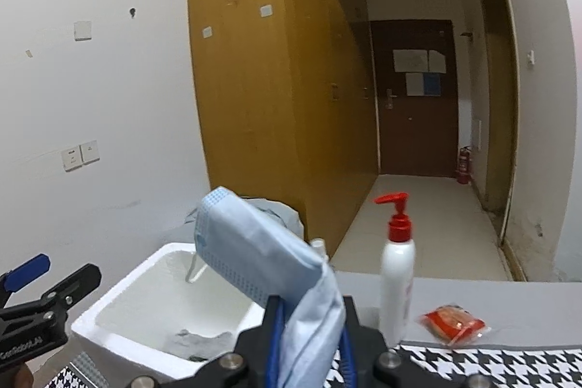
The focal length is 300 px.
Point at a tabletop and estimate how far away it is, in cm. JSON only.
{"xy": [525, 314], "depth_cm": 35.5}
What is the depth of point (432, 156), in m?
3.455
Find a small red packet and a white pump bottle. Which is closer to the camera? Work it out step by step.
Small red packet: at (453, 325), depth ~ 34.6 cm
White pump bottle: at (398, 276), depth ~ 31.5 cm
Depths: 31.5 < 34.6
Closer: white pump bottle
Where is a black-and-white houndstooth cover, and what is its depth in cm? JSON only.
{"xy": [502, 373], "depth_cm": 27.8}
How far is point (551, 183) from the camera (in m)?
1.059
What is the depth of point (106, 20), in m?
0.799
